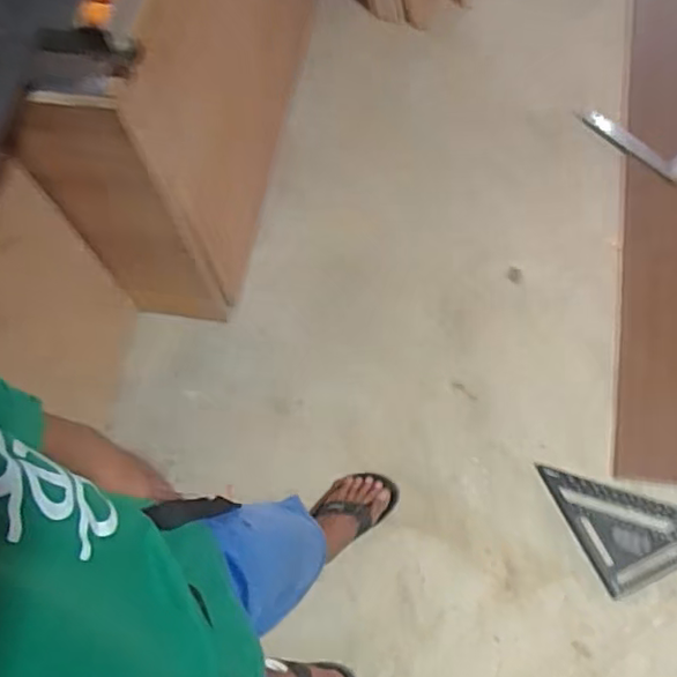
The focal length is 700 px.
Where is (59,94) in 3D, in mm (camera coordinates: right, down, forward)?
(-396, -343, 1097)

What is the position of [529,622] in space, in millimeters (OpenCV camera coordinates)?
(374, 554, 1277)

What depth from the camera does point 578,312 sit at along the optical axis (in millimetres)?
1522

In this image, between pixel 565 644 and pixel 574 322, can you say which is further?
pixel 574 322

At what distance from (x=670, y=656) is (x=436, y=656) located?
0.46 m

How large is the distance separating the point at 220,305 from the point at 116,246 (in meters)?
0.27

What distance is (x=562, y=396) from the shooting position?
1.45 metres

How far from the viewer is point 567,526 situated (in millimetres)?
1347

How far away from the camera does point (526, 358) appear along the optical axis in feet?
4.92

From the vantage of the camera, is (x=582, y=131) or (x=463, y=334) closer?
(x=463, y=334)

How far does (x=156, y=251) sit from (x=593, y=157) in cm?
108.3

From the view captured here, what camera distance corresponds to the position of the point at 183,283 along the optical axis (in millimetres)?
1490

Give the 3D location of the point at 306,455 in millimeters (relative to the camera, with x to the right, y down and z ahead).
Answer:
(-67, 256, 1496)

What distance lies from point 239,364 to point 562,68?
112.4 centimetres

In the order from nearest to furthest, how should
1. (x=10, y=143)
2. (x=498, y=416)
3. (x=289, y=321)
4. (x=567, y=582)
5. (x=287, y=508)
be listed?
(x=287, y=508), (x=10, y=143), (x=567, y=582), (x=498, y=416), (x=289, y=321)

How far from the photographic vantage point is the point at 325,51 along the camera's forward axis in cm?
185.6

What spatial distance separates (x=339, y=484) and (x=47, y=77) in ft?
2.72

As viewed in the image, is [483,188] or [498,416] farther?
[483,188]

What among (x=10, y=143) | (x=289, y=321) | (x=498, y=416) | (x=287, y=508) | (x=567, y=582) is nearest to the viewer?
(x=287, y=508)

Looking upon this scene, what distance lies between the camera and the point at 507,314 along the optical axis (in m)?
1.56

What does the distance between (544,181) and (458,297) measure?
396 mm

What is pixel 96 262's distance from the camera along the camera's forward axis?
1430 mm

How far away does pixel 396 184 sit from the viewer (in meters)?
1.76
